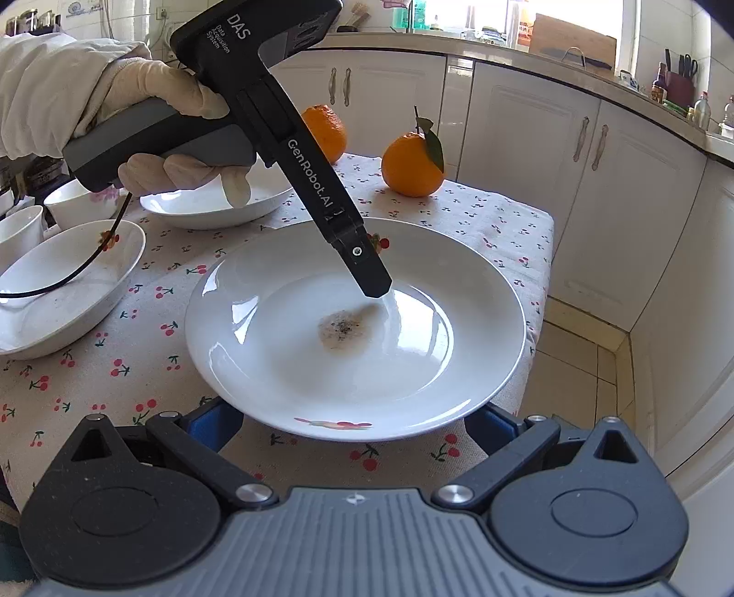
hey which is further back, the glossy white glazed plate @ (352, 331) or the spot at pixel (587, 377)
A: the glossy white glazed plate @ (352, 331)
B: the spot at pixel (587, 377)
B
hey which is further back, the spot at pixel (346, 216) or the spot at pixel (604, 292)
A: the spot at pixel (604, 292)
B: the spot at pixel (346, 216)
A
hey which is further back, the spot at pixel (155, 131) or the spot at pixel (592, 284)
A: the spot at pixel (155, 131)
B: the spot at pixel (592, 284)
B
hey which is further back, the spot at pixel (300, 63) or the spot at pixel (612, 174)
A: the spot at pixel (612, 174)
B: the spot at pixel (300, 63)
B
